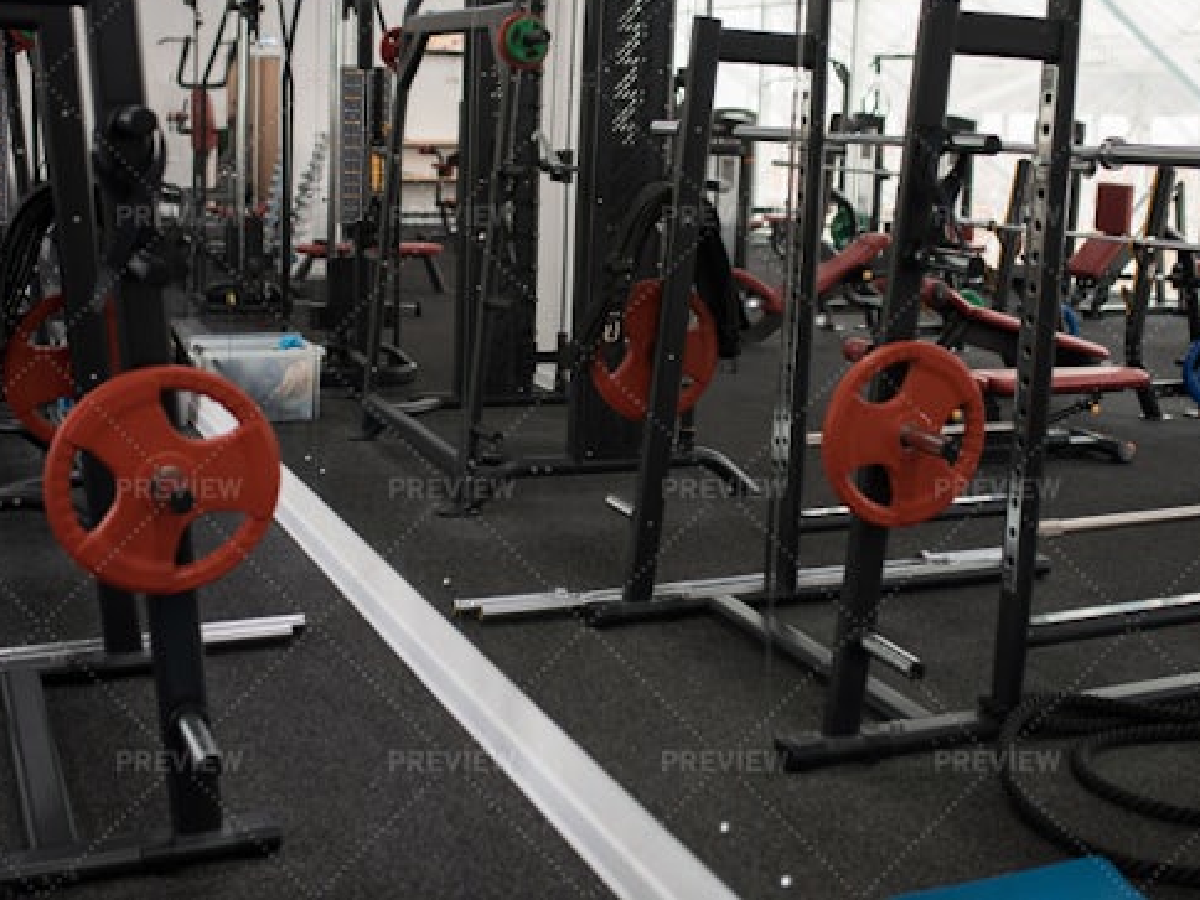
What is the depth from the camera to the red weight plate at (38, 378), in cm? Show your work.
Edges: (30, 307), (46, 445)
Real span across the view ~ 27.5 cm
Span in the image = sqrt((46 - 30)**2 + (445 - 307)**2) = 139 px
Focal length ~ 1360 px
Distance from the camera = focal length * real span / span in the image = 1360 * 27.5 / 139 = 269.1 cm
